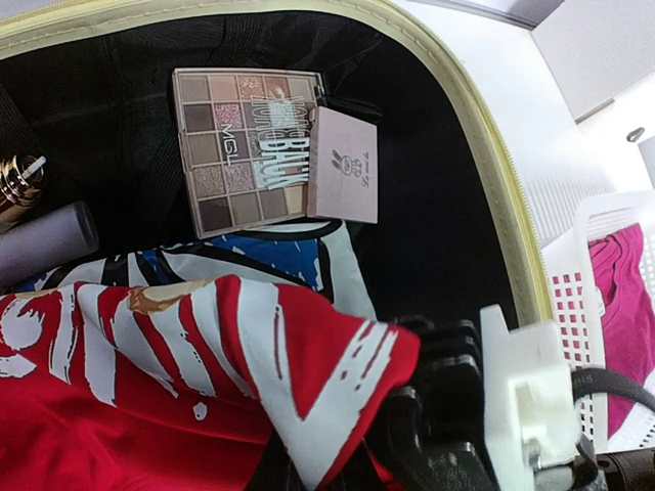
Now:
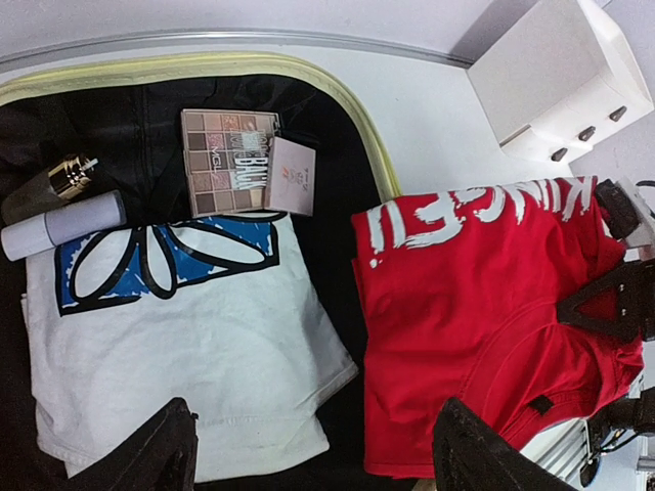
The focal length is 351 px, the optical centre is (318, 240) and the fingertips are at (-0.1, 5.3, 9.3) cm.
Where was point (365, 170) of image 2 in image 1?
[461, 155]
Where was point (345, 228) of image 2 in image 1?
[429, 240]
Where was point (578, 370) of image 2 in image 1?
out of view
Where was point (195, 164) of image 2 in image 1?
[198, 153]
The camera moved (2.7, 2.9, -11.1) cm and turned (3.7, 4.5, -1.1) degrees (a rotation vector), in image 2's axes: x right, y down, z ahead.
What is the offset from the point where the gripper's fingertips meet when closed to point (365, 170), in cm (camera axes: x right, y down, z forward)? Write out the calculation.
In image 1: (461, 155)
Lens distortion: too large to triangulate
Estimated depth ~ 30.1 cm
Right of the camera = (x - centre x) * depth / focal length = (365 - 318) * 30.1 / 351 = 4.0 cm
Down from the camera = (y - centre y) * depth / focal length = (170 - 240) * 30.1 / 351 = -6.0 cm
From the fingertips = (right, down, depth) - fingertips = (4.0, -6.0, 30.1) - (-0.1, 5.3, 9.3) = (4.1, -11.3, 20.8) cm
Between the fingers? no
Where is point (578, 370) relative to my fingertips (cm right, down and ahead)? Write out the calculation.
In image 1: out of view, so can't triangulate
Estimated depth ~ 22.7 cm
Right of the camera ~ 22.1 cm
Down from the camera ~ 11.1 cm
From the fingertips = (right, down, depth) - fingertips = (22.1, 11.1, 22.7) - (-0.1, 5.3, 9.3) = (22.2, 5.8, 13.4) cm
Between the fingers? no
